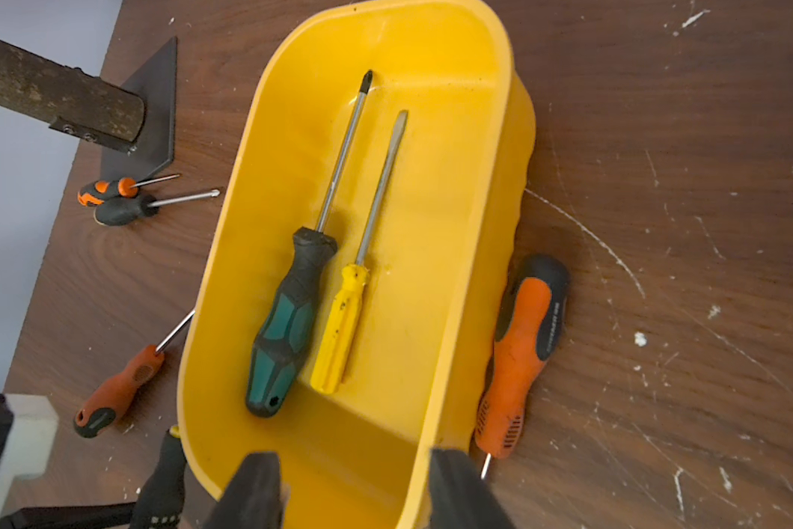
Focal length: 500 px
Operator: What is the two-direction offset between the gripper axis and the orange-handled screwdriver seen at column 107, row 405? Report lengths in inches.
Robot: left by 7.4 inches; down by 9.6 inches
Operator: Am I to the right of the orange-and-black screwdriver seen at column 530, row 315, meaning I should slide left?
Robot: no
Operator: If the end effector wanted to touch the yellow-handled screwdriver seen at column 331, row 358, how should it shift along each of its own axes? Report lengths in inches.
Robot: left by 0.1 inches; down by 4.6 inches; forward by 6.1 inches
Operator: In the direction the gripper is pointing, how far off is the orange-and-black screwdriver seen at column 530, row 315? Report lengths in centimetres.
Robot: roughly 10.9 centimetres
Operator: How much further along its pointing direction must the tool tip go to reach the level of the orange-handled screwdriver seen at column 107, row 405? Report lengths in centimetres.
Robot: roughly 23.6 centimetres
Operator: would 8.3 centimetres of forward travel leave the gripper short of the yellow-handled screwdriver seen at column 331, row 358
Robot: yes
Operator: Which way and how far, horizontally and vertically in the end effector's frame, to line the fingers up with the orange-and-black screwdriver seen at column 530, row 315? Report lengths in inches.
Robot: right by 3.3 inches; down by 2.0 inches
